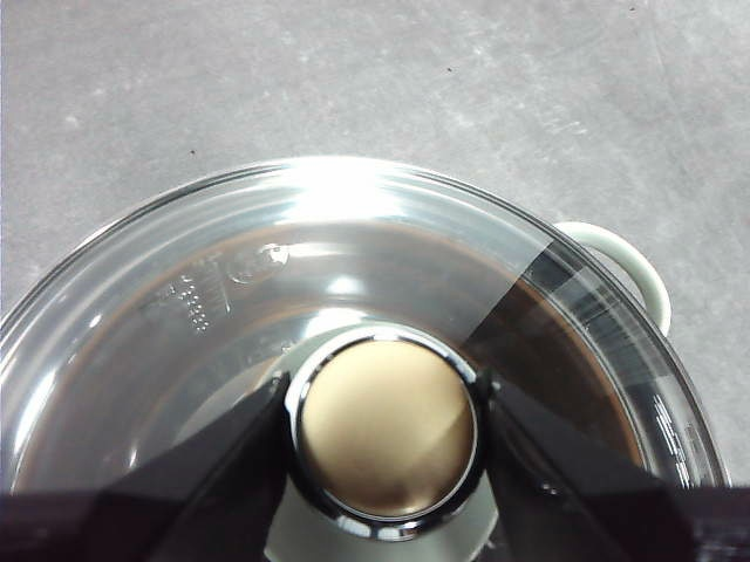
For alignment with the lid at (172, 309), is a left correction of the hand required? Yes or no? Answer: Yes
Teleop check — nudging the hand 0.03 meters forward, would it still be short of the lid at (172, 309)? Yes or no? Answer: Yes
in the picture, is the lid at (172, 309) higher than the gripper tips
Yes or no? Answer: Yes
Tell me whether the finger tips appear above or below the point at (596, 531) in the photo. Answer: Above
